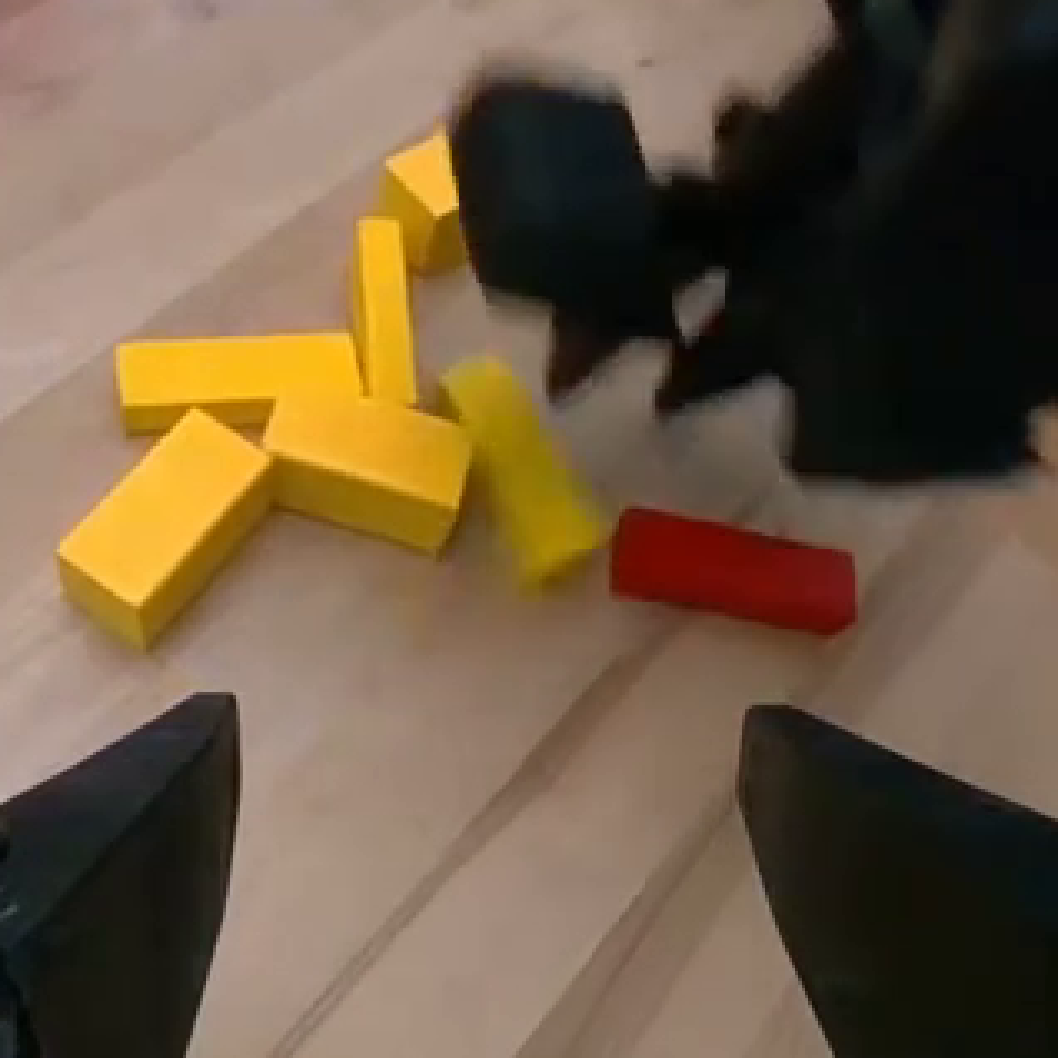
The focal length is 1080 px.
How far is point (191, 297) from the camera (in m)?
0.367
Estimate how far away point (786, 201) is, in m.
0.256
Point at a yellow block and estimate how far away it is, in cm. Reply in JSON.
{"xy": [138, 560], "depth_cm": 29.1}
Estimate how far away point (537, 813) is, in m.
0.306
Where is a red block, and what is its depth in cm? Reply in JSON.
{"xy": [693, 563], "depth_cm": 33.3}
